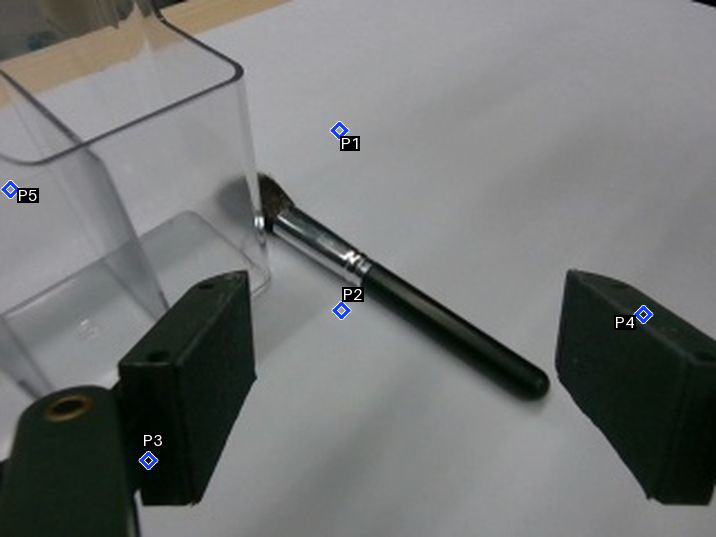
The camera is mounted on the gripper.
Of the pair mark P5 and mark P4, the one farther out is mark P5.
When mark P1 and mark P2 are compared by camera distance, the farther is mark P1.
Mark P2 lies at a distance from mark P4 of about 12 cm.
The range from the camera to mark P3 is 7 cm.
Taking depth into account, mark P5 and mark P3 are 7 cm apart.
